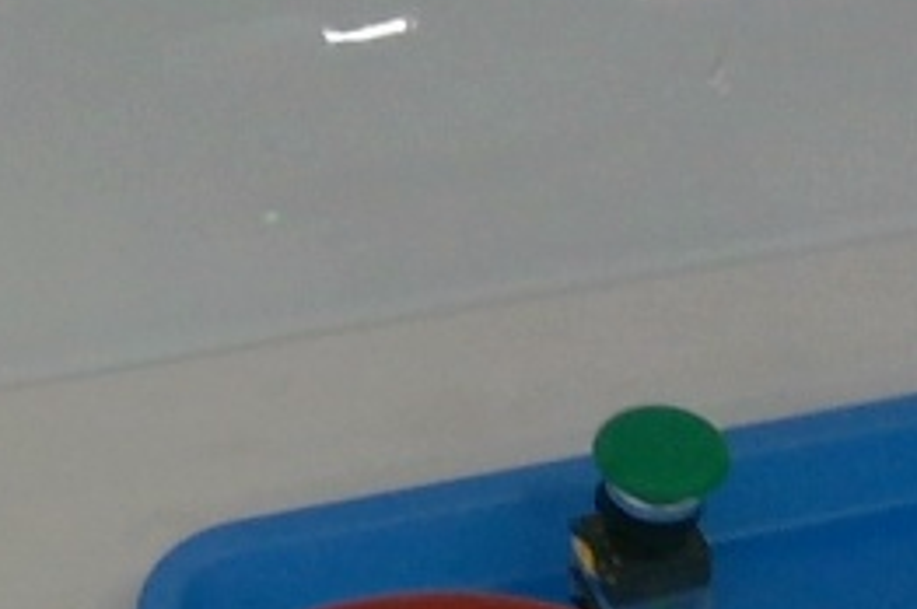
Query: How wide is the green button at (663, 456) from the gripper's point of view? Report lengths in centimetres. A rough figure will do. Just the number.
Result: 4
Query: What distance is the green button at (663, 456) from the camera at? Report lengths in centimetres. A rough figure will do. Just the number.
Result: 40
